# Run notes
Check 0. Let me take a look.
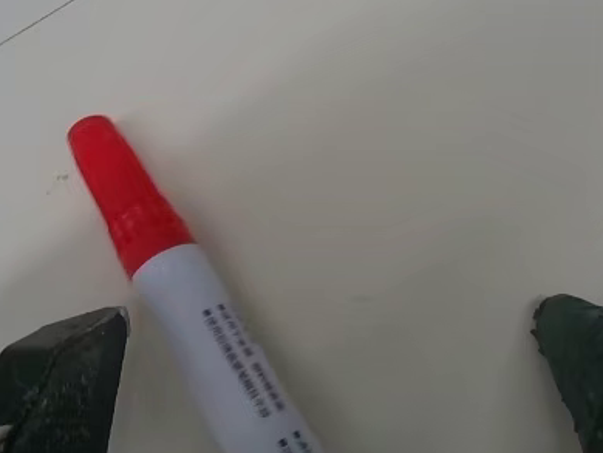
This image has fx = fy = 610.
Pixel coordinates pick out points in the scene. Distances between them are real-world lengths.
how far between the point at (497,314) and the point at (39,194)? 0.100 meters
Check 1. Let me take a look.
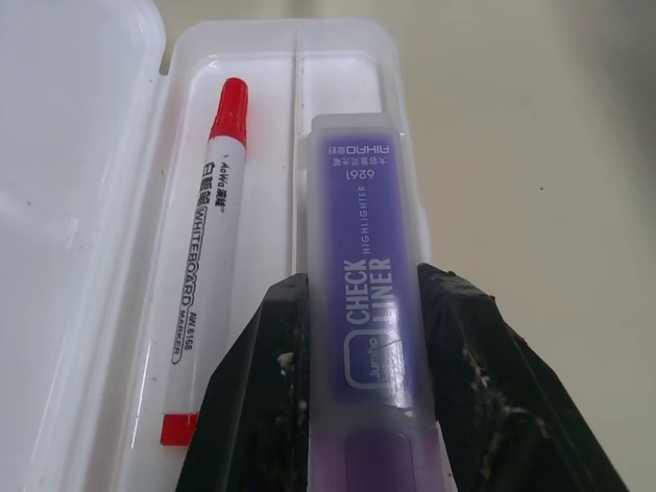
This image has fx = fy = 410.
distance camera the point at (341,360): 0.080 meters
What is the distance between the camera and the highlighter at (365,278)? 0.087 meters
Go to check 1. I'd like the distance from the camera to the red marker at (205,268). 0.127 meters
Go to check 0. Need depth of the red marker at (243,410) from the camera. 0.095 meters
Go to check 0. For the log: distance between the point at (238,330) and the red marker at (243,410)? 0.014 meters
